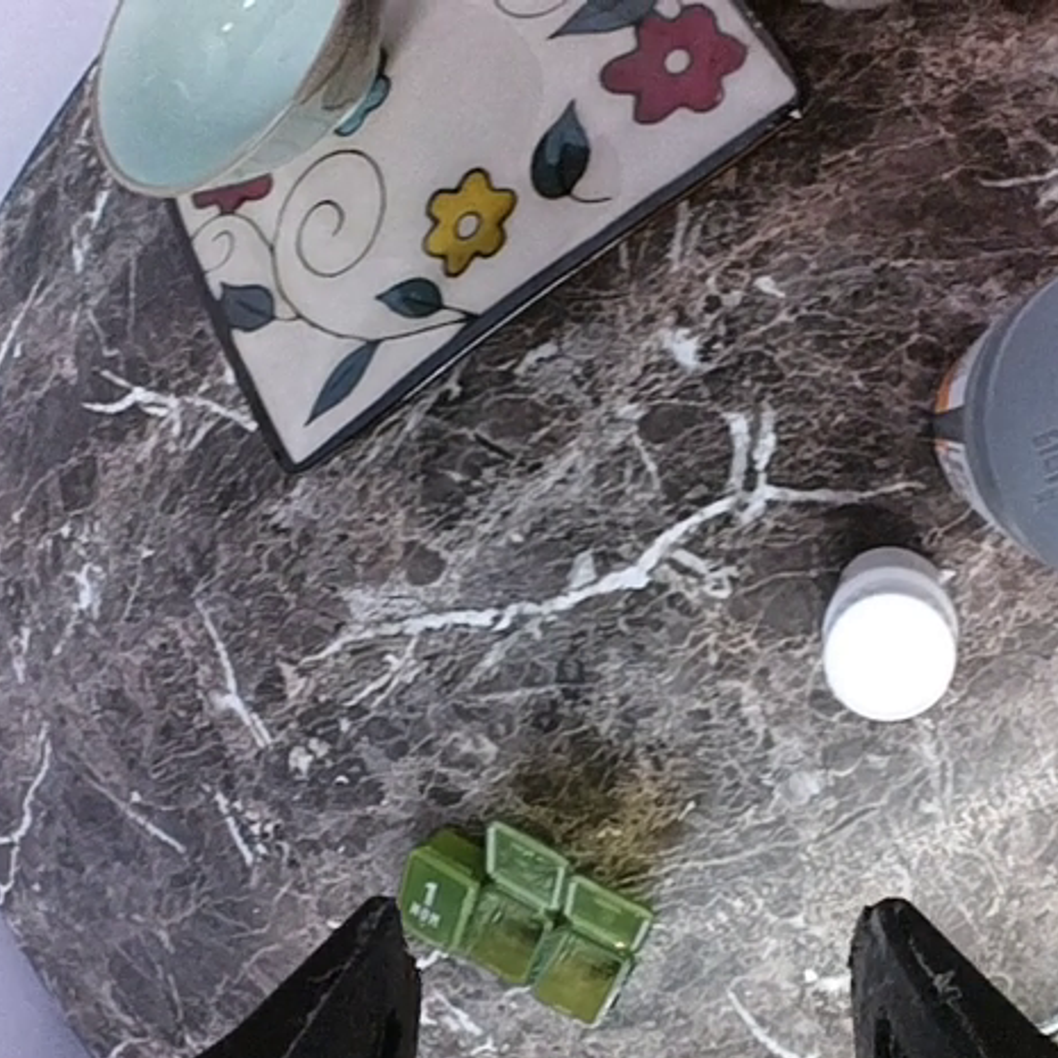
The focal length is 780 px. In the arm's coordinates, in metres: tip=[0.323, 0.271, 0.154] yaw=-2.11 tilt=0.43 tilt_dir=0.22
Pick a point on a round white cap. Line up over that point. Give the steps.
Round white cap: at (888, 642)
Where the gripper would land: (785, 660)
Offset right in the picture ≈ 0.029 m
Offset up in the picture ≈ 0.022 m
Picture right, in the arm's axes = (cos(yaw), sin(yaw)) = (cos(-2.11), sin(-2.11)) = (-0.513, -0.858)
Picture up, in the arm's axes = (-sin(yaw), cos(yaw)) = (0.858, -0.513)
Move = offset right * picture right + offset up * picture up = 0.029 * (-0.513, -0.858) + 0.022 * (0.858, -0.513) = (0.004, -0.036) m
New position = tip + move = (0.323, 0.271) + (0.004, -0.036) = (0.327, 0.235) m
Distance to move = sqrt(0.004^2 + (-0.036)^2) = 0.036 m
Lined up before the move (within 0.02 m)? 0.036 >= 0.02, so no
